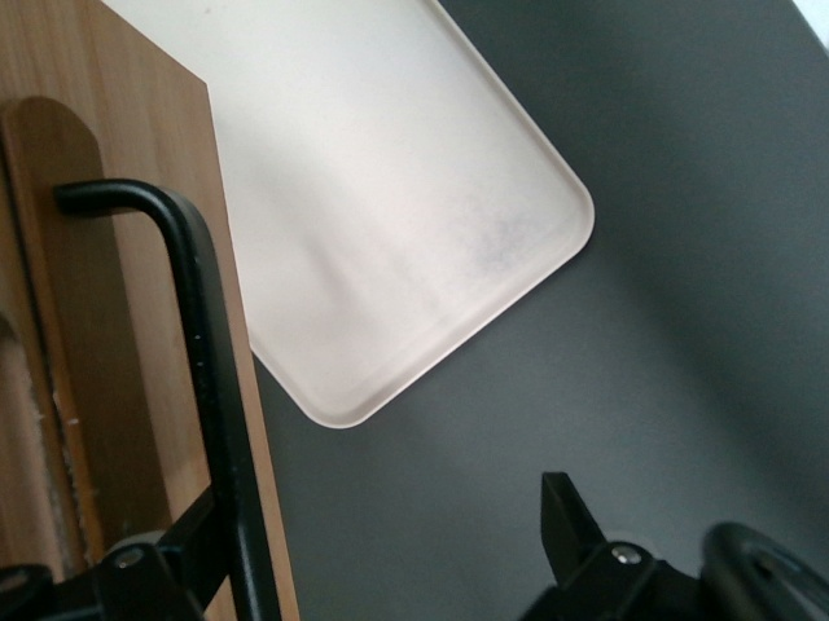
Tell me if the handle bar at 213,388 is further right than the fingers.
no
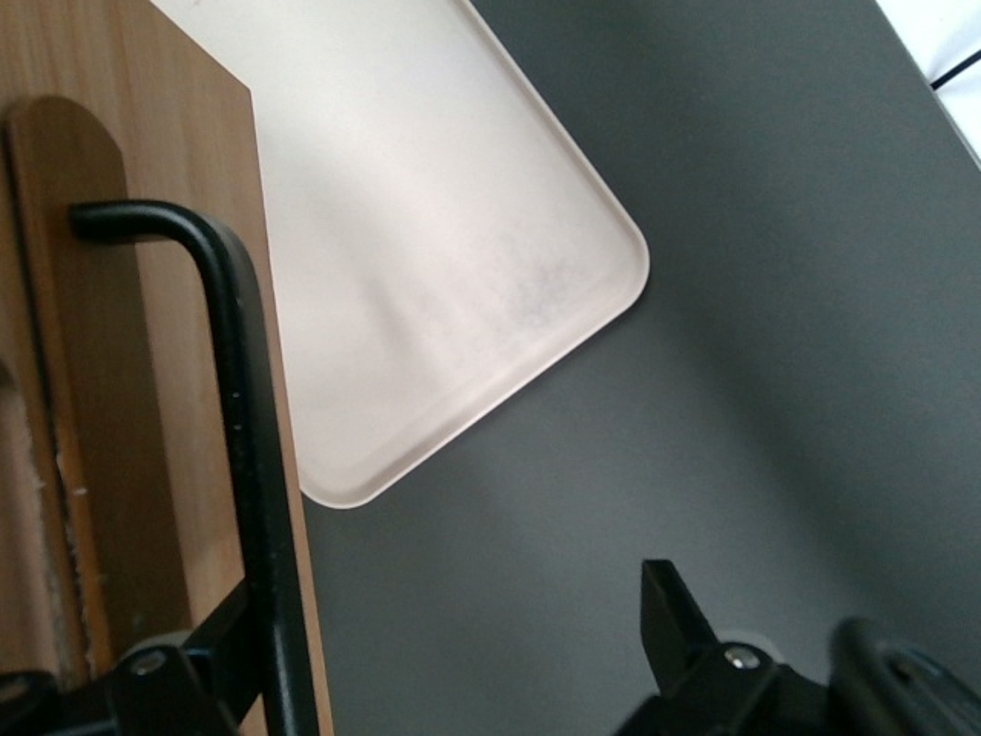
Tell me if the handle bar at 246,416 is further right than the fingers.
no
